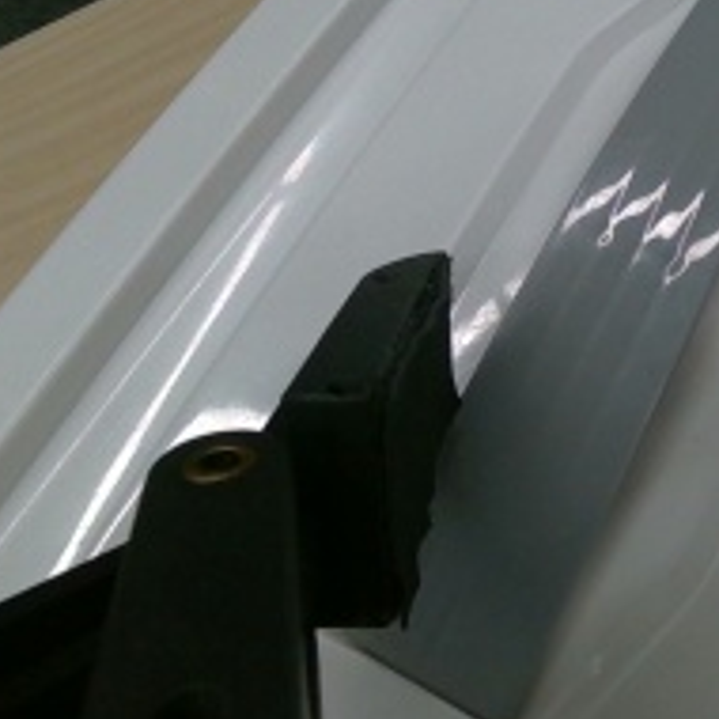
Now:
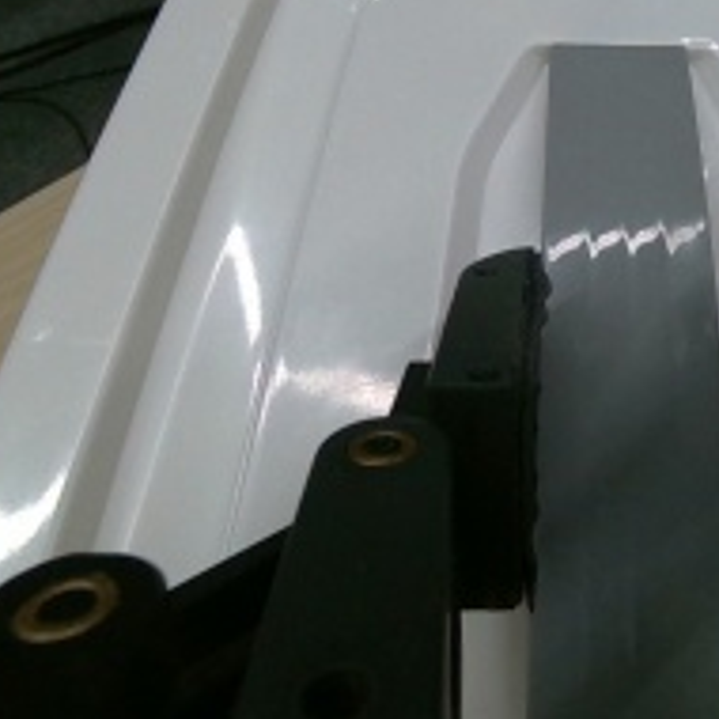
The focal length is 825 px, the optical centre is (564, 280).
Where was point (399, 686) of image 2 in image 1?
on the gripper
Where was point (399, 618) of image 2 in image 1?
on the gripper
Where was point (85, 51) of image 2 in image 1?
out of view
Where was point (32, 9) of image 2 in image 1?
out of view
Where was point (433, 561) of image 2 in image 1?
on the gripper
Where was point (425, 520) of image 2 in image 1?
on the gripper
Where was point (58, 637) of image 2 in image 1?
on the gripper
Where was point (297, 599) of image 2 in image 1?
on the gripper
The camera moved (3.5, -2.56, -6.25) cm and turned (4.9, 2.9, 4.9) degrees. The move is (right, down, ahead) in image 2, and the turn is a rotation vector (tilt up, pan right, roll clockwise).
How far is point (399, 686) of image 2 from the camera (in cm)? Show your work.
Match in image 1: it moves with the camera, so can't triangulate
Estimated depth ~ 4.8 cm
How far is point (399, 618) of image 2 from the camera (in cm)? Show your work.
Match in image 1: it moves with the camera, so can't triangulate
Estimated depth ~ 5.3 cm
